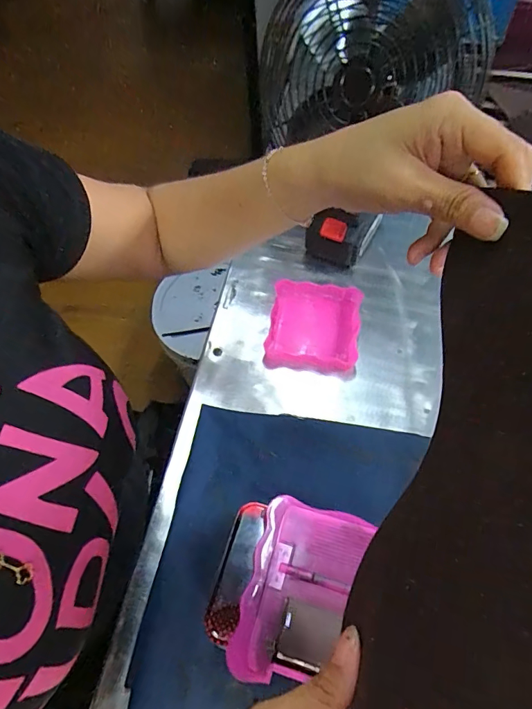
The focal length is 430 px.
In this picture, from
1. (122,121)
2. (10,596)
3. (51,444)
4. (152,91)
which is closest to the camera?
(10,596)

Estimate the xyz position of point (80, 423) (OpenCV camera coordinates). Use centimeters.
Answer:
(-11.1, 4.1, 25.4)

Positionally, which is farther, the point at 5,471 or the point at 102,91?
the point at 102,91

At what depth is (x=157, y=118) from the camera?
0.521 metres

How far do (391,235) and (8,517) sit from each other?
54.5cm

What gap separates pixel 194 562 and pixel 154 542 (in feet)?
0.141

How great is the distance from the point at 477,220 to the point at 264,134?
0.323m

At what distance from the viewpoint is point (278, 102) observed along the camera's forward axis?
426 mm

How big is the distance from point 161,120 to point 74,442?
17.02 inches

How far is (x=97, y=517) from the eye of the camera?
0.845ft

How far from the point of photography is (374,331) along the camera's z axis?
515 mm

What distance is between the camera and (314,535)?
0.284 metres

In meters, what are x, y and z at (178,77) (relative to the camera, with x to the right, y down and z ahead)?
(-0.094, -0.298, 0.461)

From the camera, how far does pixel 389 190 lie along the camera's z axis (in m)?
0.226

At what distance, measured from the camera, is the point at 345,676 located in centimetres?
19.4

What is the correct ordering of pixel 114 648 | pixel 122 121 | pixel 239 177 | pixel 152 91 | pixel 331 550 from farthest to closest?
1. pixel 122 121
2. pixel 152 91
3. pixel 114 648
4. pixel 239 177
5. pixel 331 550

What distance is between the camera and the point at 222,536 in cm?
40.5

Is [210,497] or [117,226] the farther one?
[210,497]

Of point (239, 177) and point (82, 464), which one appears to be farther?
point (239, 177)

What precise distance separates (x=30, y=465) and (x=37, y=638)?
3.35 inches

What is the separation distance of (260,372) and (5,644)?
0.340m

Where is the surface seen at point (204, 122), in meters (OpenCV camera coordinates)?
(-0.070, -0.266, 0.492)

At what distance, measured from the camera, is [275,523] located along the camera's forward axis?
291 mm
